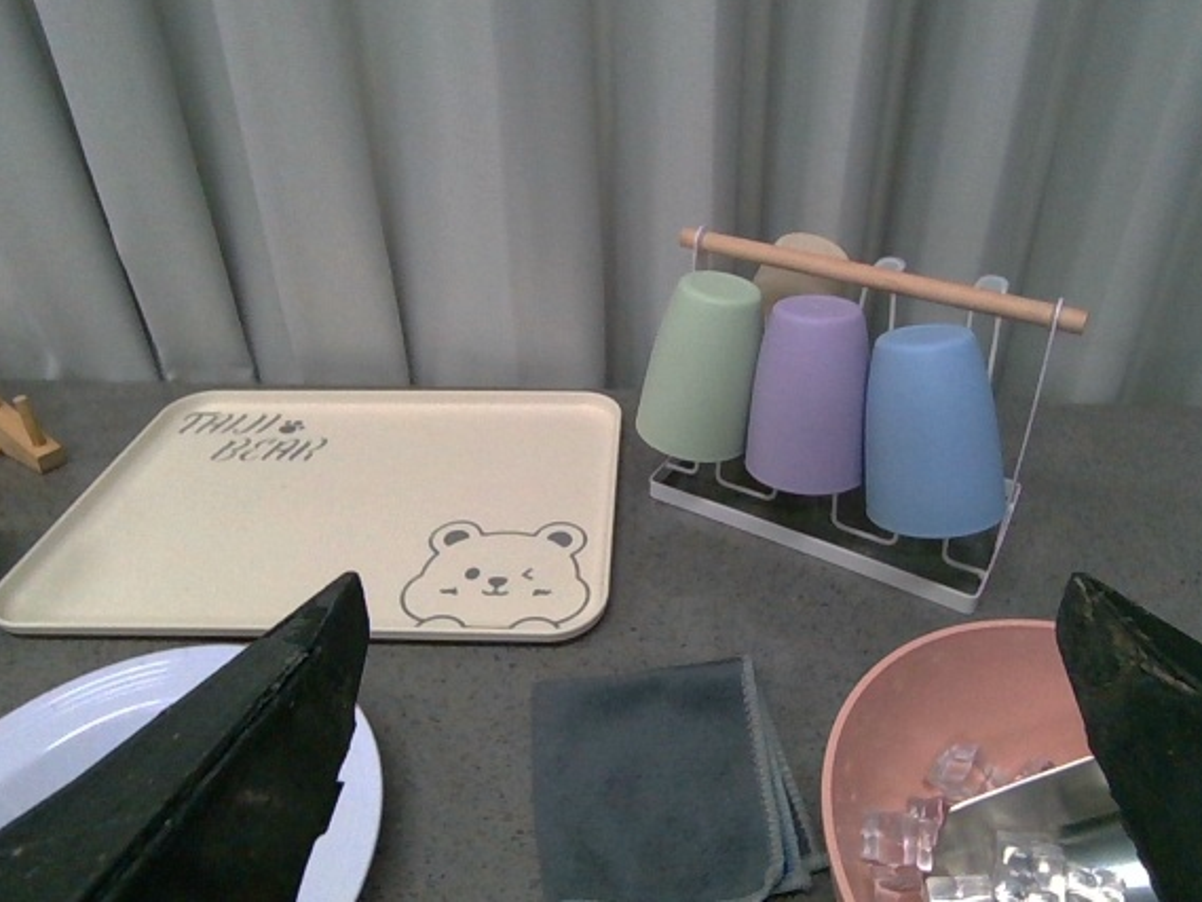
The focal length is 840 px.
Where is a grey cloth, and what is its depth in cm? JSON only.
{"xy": [670, 801], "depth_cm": 39.3}
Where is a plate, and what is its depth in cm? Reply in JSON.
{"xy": [36, 748], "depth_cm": 40.4}
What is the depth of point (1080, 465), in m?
0.65
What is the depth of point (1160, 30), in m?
0.59
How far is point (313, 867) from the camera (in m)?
0.35
